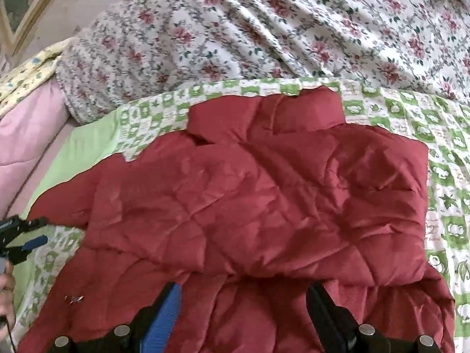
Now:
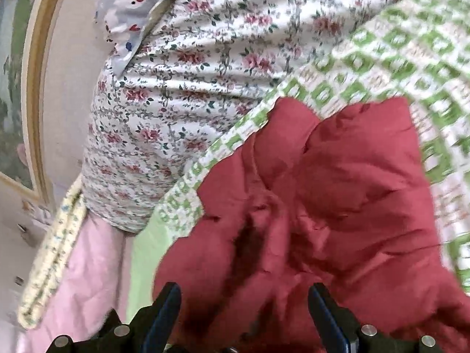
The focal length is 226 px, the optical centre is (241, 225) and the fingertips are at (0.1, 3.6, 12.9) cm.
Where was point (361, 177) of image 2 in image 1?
[396, 169]
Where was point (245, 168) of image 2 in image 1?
[258, 115]
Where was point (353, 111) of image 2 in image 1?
[383, 132]
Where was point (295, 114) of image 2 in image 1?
[334, 105]
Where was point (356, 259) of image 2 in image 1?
[366, 223]
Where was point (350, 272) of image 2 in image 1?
[358, 231]
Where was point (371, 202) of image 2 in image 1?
[391, 188]
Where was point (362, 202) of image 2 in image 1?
[386, 185]
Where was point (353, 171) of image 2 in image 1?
[392, 162]
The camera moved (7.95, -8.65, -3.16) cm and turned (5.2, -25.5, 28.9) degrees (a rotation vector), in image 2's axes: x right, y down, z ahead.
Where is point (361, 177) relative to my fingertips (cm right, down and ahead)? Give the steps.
Same point in image 1: (396, 169)
Lens distortion: too large to triangulate
Estimated depth ≈ 13.8 cm
Right of the camera ≈ 8.3 cm
Down from the camera ≈ -3.3 cm
From the fingertips = (right, down, depth) − fingertips = (8.3, -3.3, 13.8) − (0.1, 3.6, 12.9) = (8.2, -6.9, 0.9) cm
Is that point where the fingertips would close? no
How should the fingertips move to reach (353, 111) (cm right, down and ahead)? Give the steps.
Same point in image 1: (383, 132)
Lens distortion: too large to triangulate
Estimated depth ≈ 18.9 cm
Right of the camera ≈ 11.4 cm
Down from the camera ≈ -11.7 cm
From the fingertips = (right, down, depth) − fingertips = (11.4, -11.7, 18.9) − (0.1, 3.6, 12.9) = (11.3, -15.3, 6.0) cm
Is that point where the fingertips would close? no
